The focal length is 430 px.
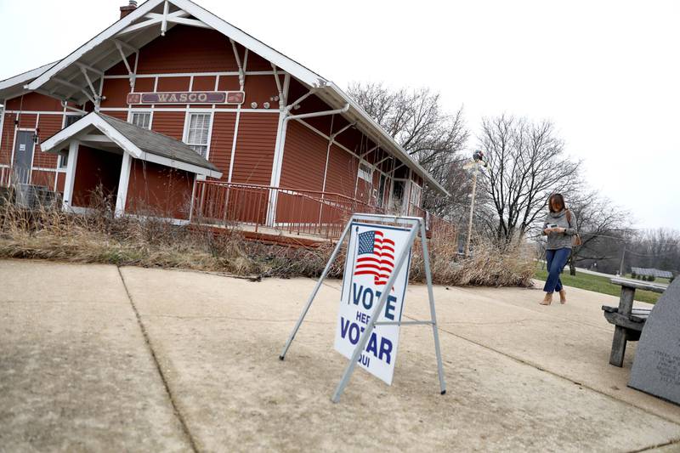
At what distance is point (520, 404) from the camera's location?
8.14 ft

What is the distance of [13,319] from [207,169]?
8.95 metres

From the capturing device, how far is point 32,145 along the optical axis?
54.5 feet

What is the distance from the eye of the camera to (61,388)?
1978 millimetres

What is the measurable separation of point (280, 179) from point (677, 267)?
45.0 m

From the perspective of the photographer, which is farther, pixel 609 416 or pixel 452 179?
pixel 452 179

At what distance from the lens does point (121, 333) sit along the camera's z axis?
2889 mm

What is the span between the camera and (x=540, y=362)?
342 centimetres

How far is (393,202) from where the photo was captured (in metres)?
9.91

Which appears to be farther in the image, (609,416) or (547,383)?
(547,383)

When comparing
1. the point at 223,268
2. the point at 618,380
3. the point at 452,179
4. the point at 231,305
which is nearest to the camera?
the point at 618,380

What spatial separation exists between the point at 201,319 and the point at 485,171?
3779 cm

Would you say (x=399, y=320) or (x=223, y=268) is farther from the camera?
(x=223, y=268)

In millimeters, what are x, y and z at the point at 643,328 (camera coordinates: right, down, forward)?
(1993, 669, 2820)

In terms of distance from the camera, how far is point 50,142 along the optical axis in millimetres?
10484

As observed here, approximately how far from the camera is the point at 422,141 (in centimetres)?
3469

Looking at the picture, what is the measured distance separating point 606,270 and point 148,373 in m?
69.6

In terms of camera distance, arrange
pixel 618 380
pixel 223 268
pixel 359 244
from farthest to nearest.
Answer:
pixel 223 268 > pixel 618 380 > pixel 359 244

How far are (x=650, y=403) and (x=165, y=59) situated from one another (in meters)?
15.0

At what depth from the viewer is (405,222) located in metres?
2.45

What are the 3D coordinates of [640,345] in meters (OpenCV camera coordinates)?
(1.98, 0.79, 2.84)

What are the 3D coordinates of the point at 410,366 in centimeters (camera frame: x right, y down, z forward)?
(49, 96, 296)

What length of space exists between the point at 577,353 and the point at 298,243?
487 cm
